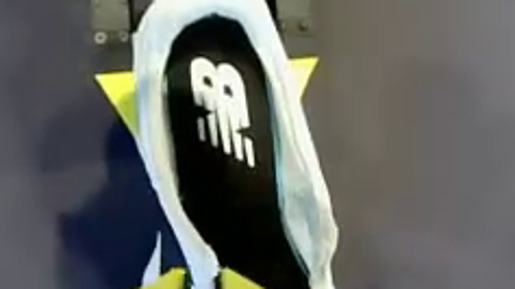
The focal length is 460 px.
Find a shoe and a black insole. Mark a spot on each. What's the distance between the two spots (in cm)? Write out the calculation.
Shoe: at (224, 140), depth ≈ 24.6 cm
Black insole: at (214, 79), depth ≈ 24.4 cm
Difference across the image ≈ 3.3 cm
Depth difference = 24.6 − 24.4 = 0.2 cm
Distance = √(difference across the image² + depth difference²) = √(3.3² + 0.2²) = 3.3 cm
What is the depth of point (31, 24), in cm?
27.7
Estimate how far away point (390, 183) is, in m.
0.30
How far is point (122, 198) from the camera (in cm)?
28.2
